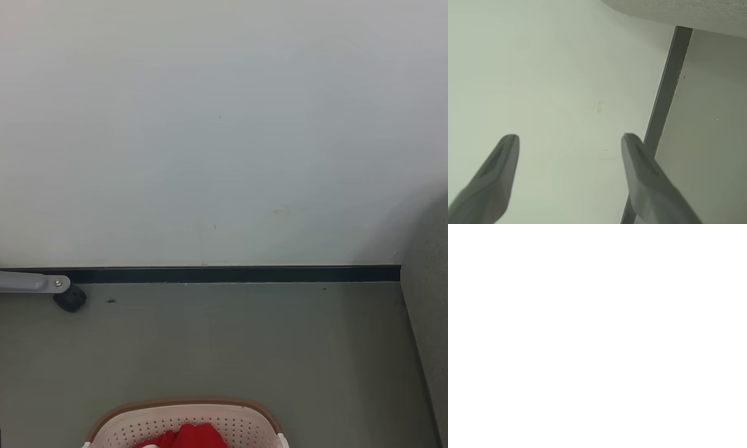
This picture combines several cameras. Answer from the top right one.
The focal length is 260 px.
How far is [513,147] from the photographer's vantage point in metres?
0.098

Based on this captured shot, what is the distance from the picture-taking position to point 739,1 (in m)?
0.188

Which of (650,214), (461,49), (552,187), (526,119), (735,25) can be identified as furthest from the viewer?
(552,187)

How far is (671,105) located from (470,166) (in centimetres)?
52.8

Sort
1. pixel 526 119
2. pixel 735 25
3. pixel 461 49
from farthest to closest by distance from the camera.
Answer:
pixel 526 119
pixel 461 49
pixel 735 25

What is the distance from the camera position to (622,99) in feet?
2.126

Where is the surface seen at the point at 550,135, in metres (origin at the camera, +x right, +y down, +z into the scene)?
(-0.113, 0.059, 0.621)

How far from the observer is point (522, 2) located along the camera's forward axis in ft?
1.618

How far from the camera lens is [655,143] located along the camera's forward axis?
734 millimetres

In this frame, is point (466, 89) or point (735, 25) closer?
point (735, 25)

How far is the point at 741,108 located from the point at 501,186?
1.736ft

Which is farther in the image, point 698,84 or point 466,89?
point 698,84

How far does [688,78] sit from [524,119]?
1.325 feet

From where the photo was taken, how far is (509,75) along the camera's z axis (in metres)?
0.536

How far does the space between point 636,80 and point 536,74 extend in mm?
241

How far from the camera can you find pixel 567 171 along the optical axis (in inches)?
26.78

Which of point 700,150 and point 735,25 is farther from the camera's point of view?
point 700,150

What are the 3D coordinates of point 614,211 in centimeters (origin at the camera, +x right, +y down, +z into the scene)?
(5.8, 32.0, 79.9)

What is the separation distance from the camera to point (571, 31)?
544 millimetres

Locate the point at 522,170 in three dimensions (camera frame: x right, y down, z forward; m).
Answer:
(-0.185, 0.147, 0.627)

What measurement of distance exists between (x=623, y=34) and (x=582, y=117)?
21.0 cm

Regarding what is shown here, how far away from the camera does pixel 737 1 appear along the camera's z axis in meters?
0.189

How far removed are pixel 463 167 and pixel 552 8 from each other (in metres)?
0.410
